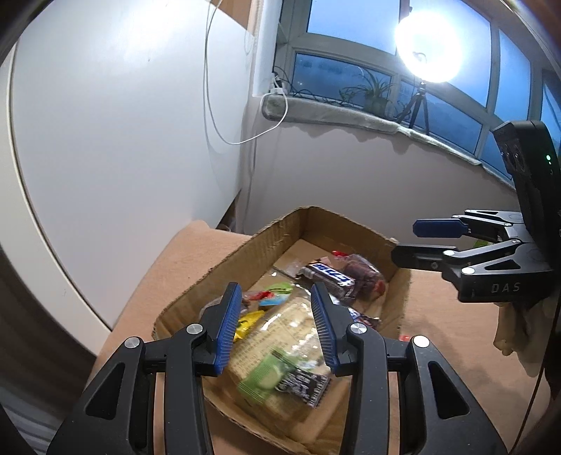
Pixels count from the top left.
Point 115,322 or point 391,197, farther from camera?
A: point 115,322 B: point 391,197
B: point 391,197
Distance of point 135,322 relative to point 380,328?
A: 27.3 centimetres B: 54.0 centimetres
A: 27.3 centimetres
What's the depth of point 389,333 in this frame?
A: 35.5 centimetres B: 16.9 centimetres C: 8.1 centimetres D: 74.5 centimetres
B: 16.9 centimetres
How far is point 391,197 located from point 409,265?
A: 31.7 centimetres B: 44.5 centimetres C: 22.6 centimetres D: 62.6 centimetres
D: 62.6 centimetres
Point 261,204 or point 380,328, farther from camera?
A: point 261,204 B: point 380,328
A: point 261,204
